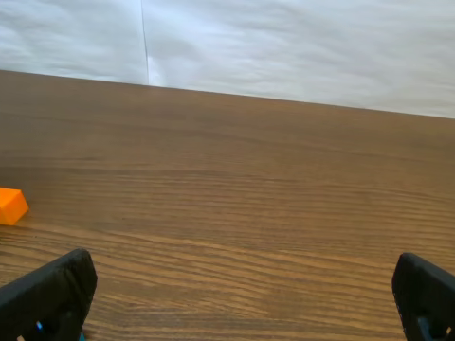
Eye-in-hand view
- Tell me the distance from the viewpoint to the orange cube located at (4, 207). Use millimeters. Leave out the unit.
= 302
- The orange cube located at (4, 207) sideways from the fingers: how far? Use millimeters. Leave out the unit. Count left as positive.
= +237
